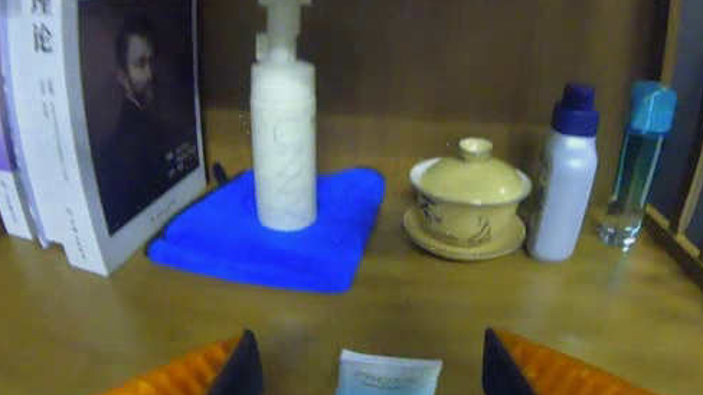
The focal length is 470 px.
Give your best guess for how wide the small pot at column 473, row 189 is. Roughly is fine. Answer in a sentence.
Answer: From the image, the width of the small pot at column 473, row 189 is estimated at 75 millimeters.
The white pump bottle at column 280, row 74 to the small pot at column 473, row 189, how far? Roughly is fine. Answer in a sentence.
Answer: Measured in 3D, the distance from the white pump bottle at column 280, row 74 to the small pot at column 473, row 189 is 144 millimeters.
